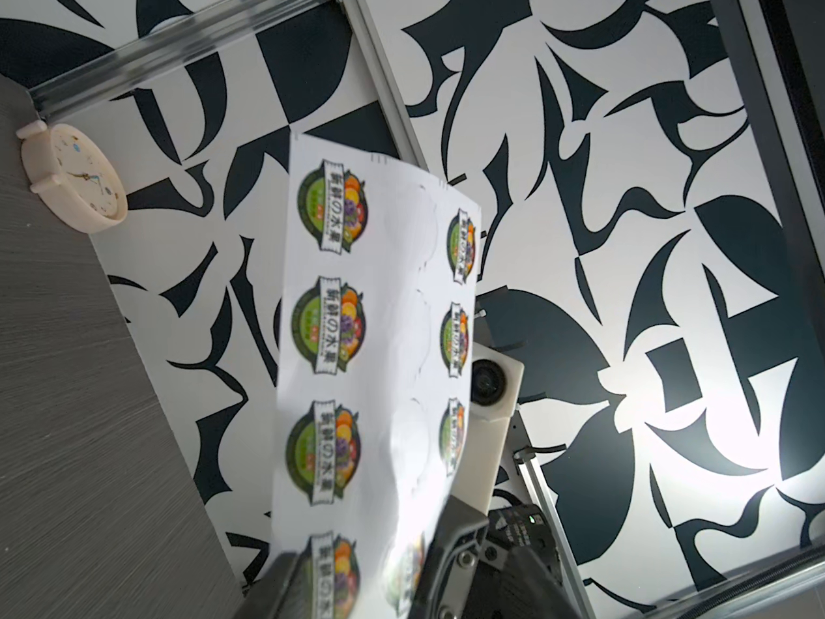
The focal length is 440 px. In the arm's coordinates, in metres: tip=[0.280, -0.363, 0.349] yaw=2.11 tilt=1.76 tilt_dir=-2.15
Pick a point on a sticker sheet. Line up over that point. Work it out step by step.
Sticker sheet: pixel (383, 227)
Spot straight below the gripper: (312, 616)
Gap right in the image ≈ -0.069 m, ignoring height (the point only appears right of the landing spot because of the viewpoint)
Gap up in the image ≈ 0.015 m
Image right, in the arm's axes = (cos(yaw), sin(yaw)) = (cos(2.11), sin(2.11)) = (-0.513, 0.858)
Image up, in the arm's axes = (-sin(yaw), cos(yaw)) = (-0.858, -0.513)
Move = gap right × image right + gap up × image up = -0.069 × (-0.513, 0.858) + 0.015 × (-0.858, -0.513) = (0.023, -0.067) m
Goal = tip + move = (0.280, -0.363) + (0.023, -0.067) = (0.303, -0.430) m
Distance to move = √(0.023² + (-0.067)²) = 0.071 m
Lined up to begin with (within 0.02 m)? 0.071 ≥ 0.02, so no
